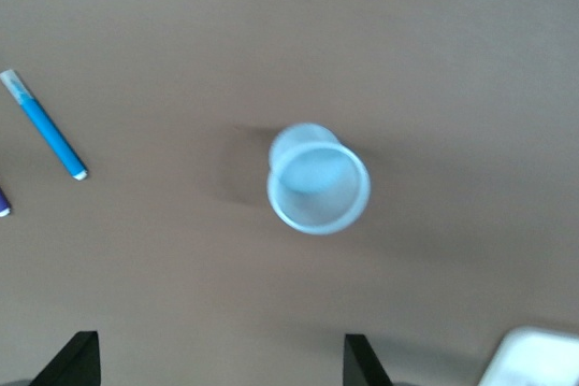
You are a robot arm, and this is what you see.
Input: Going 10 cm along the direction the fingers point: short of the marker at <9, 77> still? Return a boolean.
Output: True
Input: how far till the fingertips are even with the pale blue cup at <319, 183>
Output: 32 cm.
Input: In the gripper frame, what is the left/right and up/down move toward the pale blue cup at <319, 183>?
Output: Right: 9 cm; up: 3 cm.
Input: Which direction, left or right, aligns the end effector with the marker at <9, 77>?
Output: Left.
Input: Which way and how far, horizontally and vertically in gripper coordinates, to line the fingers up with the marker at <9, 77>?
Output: Left: 24 cm; up: 15 cm.
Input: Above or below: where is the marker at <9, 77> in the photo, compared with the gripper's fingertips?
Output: Above.
